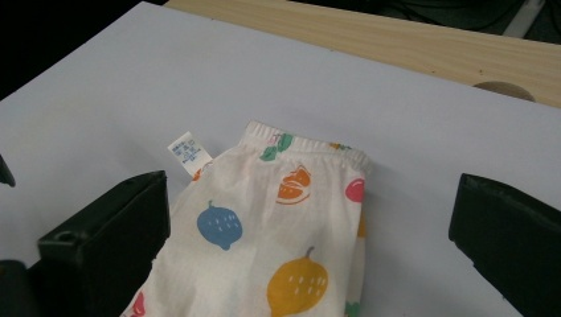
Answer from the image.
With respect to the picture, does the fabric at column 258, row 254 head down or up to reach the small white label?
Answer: up
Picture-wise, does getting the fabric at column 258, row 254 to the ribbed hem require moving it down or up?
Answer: up
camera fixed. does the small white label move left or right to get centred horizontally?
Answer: right
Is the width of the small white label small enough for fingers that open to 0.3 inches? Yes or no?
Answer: no
